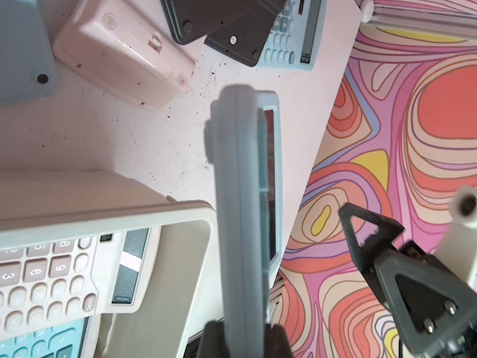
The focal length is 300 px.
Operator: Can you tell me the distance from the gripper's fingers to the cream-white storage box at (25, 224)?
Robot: ~14 cm
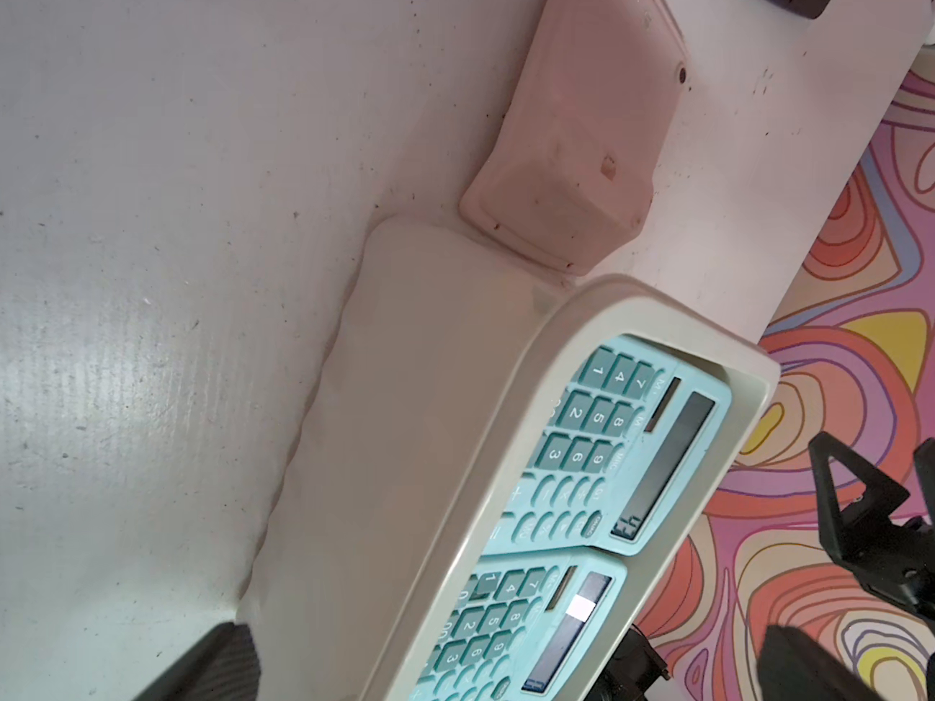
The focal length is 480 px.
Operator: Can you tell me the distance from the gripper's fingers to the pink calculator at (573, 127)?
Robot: ~22 cm
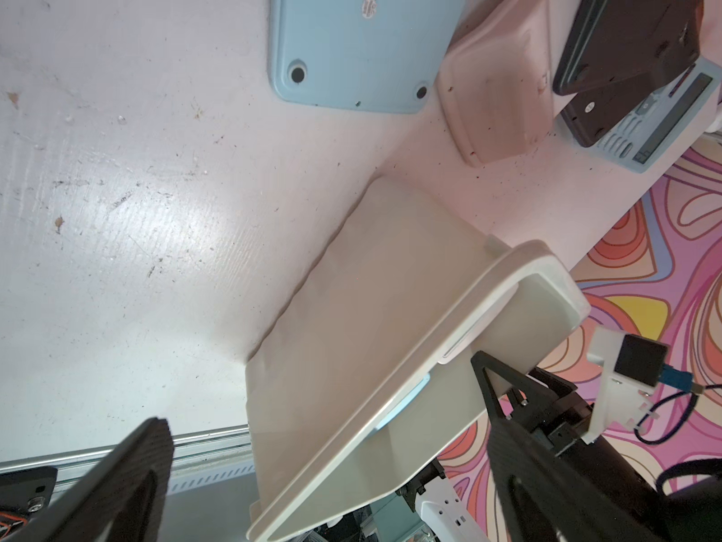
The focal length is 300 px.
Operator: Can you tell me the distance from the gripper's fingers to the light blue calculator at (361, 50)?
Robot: ~19 cm
